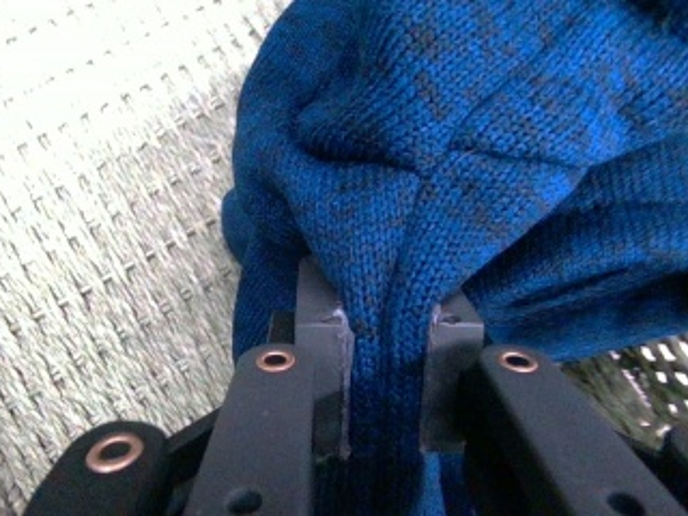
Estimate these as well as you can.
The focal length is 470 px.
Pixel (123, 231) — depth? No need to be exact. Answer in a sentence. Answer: Pixel (123, 231) sits about 21 cm away.
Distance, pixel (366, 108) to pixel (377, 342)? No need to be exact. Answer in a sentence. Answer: I'd say 4 cm.
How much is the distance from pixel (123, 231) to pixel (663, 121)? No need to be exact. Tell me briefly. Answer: About 20 cm.
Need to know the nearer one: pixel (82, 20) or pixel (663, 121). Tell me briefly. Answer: Looks like pixel (663, 121).
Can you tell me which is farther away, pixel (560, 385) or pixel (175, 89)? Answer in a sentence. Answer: The more distant is pixel (175, 89).
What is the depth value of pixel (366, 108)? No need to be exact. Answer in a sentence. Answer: That's 8 cm.
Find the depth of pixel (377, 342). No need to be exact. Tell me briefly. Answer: Depth: 8 cm.
